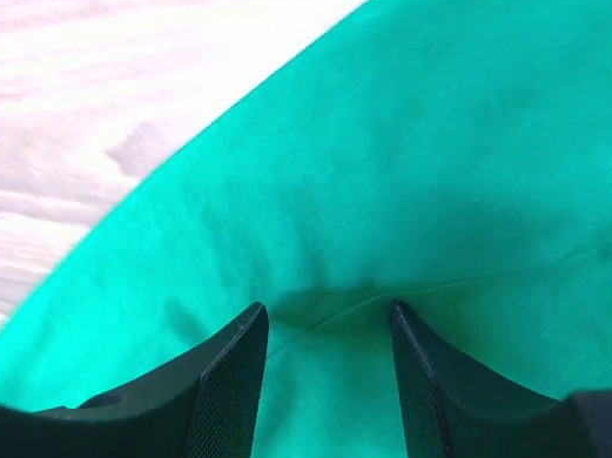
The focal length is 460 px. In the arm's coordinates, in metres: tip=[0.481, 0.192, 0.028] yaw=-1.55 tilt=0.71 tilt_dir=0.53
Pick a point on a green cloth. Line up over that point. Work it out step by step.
Green cloth: pixel (488, 154)
Spot straight below the gripper: (335, 305)
Error right in the picture ≈ 0.046 m
Error up in the picture ≈ 0.050 m
Picture right, in the arm's axes = (cos(yaw), sin(yaw)) = (cos(-1.55), sin(-1.55)) = (0.021, -1.000)
Picture up, in the arm's axes = (-sin(yaw), cos(yaw)) = (1.000, 0.021)
Move = error right × picture right + error up × picture up = 0.046 × (0.021, -1.000) + 0.050 × (1.000, 0.021) = (0.051, -0.045) m
New position = tip + move = (0.481, 0.192) + (0.051, -0.045) = (0.532, 0.147) m
Length of the move = √(0.051² + (-0.045)²) = 0.068 m
Lined up before moving (within 0.02 m)? 0.068 ≥ 0.02, so no
